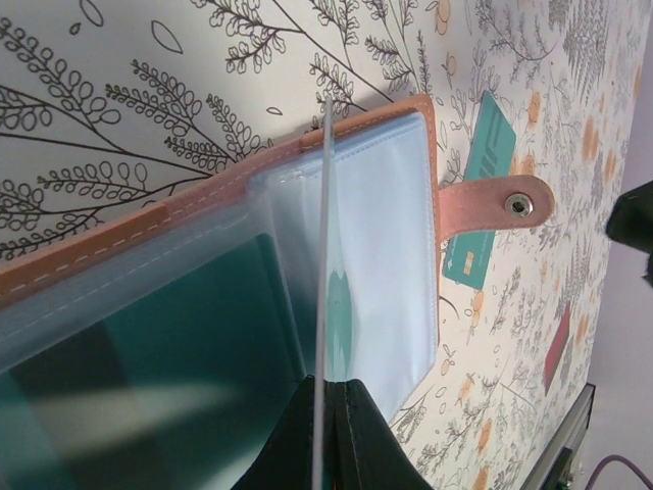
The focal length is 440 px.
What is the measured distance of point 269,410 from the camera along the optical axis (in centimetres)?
10.6

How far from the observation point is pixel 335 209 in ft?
0.370

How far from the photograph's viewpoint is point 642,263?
2.190 feet

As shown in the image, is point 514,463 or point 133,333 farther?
point 514,463

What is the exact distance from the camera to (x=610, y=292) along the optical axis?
69.8 centimetres

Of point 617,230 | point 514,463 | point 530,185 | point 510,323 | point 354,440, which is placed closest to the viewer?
point 354,440

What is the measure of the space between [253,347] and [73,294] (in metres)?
0.041

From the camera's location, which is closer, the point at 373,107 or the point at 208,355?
the point at 208,355

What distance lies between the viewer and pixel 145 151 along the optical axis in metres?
0.080

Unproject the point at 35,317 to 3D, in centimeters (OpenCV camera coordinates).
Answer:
(-4.3, 1.1, 6.5)

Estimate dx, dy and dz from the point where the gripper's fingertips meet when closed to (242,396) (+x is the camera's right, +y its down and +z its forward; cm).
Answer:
(-2.0, 0.0, 0.3)

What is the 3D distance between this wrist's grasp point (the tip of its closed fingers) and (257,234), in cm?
4.0

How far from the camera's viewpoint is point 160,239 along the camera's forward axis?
81 mm

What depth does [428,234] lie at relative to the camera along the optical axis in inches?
5.98

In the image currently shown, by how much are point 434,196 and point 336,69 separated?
0.195 ft

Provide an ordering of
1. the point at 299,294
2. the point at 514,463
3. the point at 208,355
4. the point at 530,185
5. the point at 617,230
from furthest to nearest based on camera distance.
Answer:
the point at 514,463, the point at 530,185, the point at 617,230, the point at 299,294, the point at 208,355

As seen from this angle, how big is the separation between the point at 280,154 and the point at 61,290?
0.056 meters

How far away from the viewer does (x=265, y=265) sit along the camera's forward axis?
0.326ft

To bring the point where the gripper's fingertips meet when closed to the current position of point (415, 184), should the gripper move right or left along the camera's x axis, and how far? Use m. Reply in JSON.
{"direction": "right", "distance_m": 0.027}

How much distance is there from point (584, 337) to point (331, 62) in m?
0.580

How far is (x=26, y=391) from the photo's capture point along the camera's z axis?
0.212 ft

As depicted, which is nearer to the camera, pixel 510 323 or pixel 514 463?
pixel 510 323

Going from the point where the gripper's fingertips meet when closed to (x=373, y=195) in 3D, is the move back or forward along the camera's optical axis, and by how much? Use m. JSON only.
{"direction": "forward", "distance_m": 0.030}

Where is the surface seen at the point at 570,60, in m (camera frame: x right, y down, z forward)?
(0.169, -0.128, 0.303)

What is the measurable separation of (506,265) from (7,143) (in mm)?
251

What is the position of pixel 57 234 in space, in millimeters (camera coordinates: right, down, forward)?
(-43, -2, 71)

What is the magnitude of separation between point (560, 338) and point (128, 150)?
0.460 m
